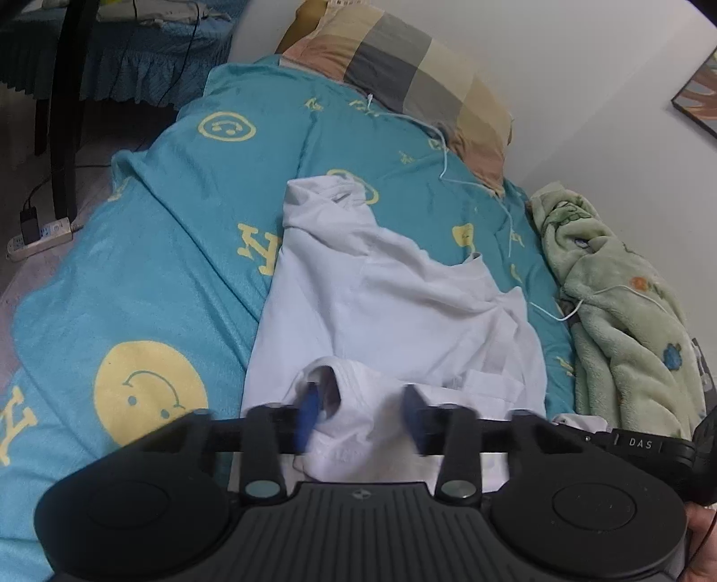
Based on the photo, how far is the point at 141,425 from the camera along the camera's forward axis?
143 millimetres

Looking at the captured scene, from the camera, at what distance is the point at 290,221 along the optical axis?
0.247m

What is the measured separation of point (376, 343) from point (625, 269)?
62.2 centimetres

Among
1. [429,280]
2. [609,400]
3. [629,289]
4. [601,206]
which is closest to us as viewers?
[429,280]

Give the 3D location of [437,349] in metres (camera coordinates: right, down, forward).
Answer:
(0.060, 0.031, 0.264)

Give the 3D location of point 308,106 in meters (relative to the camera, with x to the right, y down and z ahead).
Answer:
(-0.090, -0.340, 0.476)

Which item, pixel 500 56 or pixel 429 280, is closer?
pixel 429 280

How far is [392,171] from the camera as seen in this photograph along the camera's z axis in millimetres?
492

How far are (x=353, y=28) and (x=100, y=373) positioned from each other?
949mm

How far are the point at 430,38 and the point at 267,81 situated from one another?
61.5 cm

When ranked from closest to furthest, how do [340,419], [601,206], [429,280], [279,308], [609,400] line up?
[340,419] < [279,308] < [429,280] < [609,400] < [601,206]

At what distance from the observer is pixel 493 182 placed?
862 mm

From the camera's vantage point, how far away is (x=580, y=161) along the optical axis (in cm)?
103.9

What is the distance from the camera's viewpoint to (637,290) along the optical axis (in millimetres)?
484

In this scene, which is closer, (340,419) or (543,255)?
(340,419)

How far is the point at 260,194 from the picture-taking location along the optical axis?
30.3 centimetres

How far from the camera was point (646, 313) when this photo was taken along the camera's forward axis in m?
0.444

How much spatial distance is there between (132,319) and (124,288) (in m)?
0.027

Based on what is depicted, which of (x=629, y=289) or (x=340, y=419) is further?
(x=629, y=289)

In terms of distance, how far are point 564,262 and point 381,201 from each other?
534 mm

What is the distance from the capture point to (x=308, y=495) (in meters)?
0.058

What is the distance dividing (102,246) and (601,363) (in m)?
0.670

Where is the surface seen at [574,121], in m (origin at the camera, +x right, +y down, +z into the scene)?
(0.903, -0.807, 1.040)
